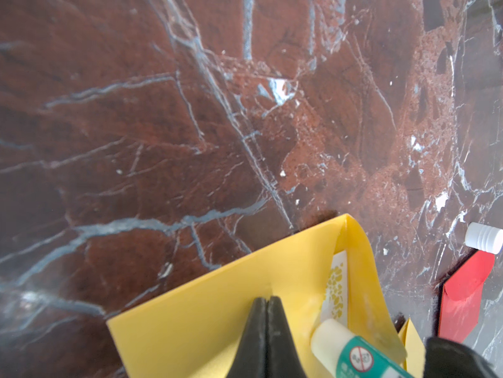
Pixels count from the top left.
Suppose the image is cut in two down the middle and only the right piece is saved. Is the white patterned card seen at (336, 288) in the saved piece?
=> Yes
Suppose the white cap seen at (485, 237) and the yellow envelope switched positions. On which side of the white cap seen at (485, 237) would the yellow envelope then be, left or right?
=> Right
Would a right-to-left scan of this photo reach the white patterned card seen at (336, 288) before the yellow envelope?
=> Yes
